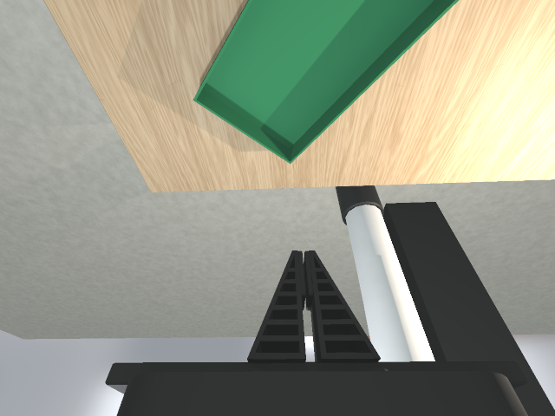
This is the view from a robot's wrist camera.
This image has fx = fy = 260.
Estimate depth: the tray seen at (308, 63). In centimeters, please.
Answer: Its depth is about 36.3 centimeters.
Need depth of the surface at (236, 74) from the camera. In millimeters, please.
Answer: The camera is 374 millimeters from the surface at (236, 74).
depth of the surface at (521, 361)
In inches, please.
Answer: I'd estimate 46.6 inches.
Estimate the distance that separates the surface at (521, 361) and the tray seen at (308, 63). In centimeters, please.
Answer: Around 162.2 centimeters, point to point.
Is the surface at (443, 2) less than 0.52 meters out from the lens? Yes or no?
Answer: Yes.
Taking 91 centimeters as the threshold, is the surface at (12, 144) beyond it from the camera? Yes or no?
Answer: Yes.
